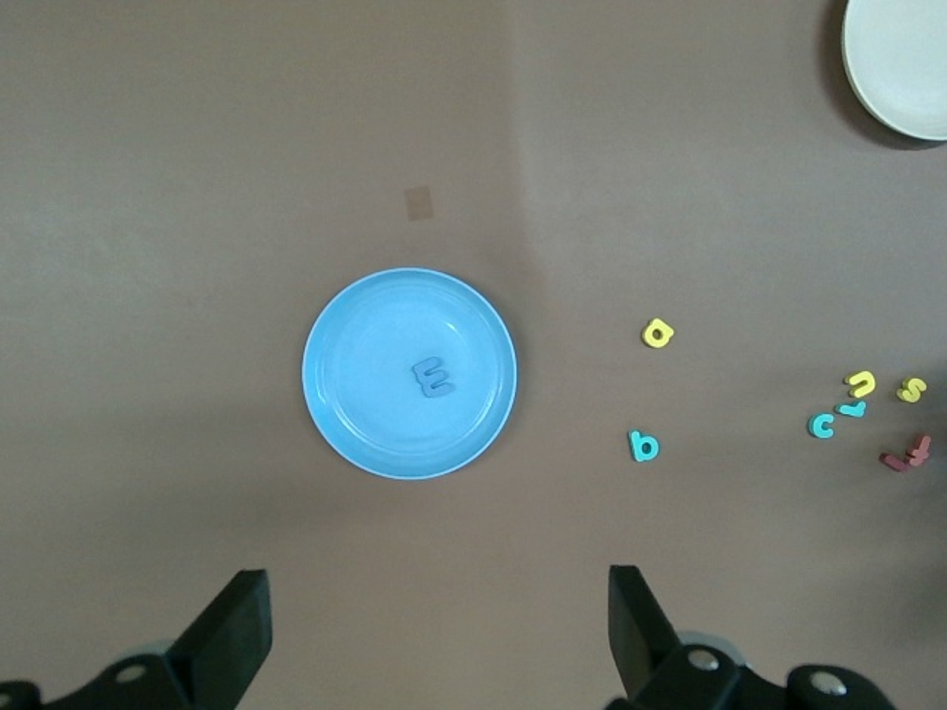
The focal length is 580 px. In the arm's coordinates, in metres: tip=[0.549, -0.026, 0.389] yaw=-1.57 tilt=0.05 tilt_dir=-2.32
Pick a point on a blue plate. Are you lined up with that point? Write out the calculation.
Blue plate: at (349, 318)
Where the gripper would land: (453, 377)
Offset right in the picture ~ -0.095 m
Offset up in the picture ~ 0.059 m
Picture right, in the arm's axes = (cos(yaw), sin(yaw)) = (cos(-1.57), sin(-1.57)) = (0.001, -1.000)
Picture up, in the arm's axes = (-sin(yaw), cos(yaw)) = (1.000, 0.001)
Move = offset right * picture right + offset up * picture up = -0.095 * (0.001, -1.000) + 0.059 * (1.000, 0.001) = (0.059, 0.095) m
Target = tip + move = (0.549, -0.026) + (0.059, 0.095) = (0.608, 0.069) m
Length of the move = sqrt(0.059**2 + 0.095**2) = 0.112 m
Lined up (within 0.02 m)? 0.112 >= 0.02, so no
